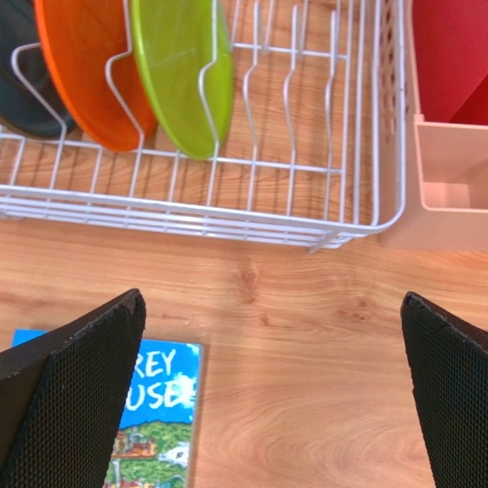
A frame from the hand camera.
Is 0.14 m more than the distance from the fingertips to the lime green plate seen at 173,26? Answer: nope
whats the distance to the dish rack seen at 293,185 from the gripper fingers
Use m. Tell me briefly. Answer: 0.233 m.
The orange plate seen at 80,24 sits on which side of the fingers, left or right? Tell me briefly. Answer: Left!
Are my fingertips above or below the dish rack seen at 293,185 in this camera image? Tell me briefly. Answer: In the camera image, the fingertips are below the dish rack seen at 293,185.
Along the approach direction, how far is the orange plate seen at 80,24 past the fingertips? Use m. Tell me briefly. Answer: Something like 0.197 m.
